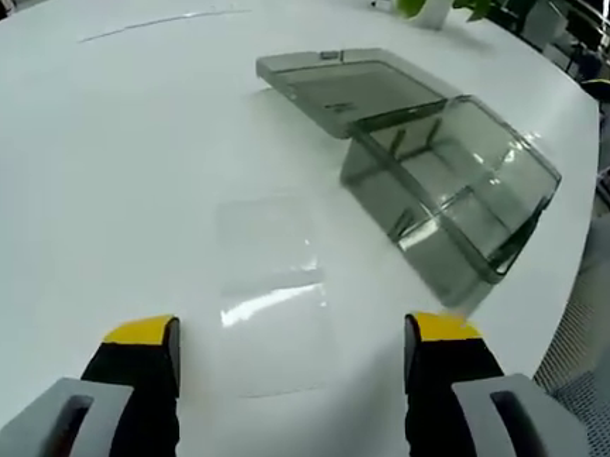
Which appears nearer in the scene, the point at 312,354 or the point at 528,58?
the point at 312,354

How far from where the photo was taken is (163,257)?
144 millimetres

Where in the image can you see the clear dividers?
(271, 275)

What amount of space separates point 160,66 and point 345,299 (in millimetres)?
282

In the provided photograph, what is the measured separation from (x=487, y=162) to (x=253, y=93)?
0.751 feet

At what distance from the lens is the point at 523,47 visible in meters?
0.964

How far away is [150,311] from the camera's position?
0.418ft

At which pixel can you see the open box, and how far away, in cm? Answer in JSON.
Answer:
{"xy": [459, 253], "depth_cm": 13.0}

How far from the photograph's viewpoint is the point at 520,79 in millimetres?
496

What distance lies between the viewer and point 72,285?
0.122 m

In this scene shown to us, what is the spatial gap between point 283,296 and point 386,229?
7.6 cm

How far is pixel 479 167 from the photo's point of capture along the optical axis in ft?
0.786

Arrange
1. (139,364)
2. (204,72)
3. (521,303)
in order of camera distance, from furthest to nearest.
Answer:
(204,72), (521,303), (139,364)

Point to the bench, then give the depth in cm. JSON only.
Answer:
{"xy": [44, 133], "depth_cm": 17.1}

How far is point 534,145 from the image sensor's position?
303 millimetres

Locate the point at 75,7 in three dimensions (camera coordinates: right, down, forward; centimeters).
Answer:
(-52.4, -48.0, 37.7)

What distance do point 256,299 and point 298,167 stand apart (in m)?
0.097

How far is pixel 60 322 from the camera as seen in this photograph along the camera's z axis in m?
0.109

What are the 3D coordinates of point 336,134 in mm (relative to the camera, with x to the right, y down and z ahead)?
(20, -58, 177)

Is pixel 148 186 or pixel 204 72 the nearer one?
pixel 148 186
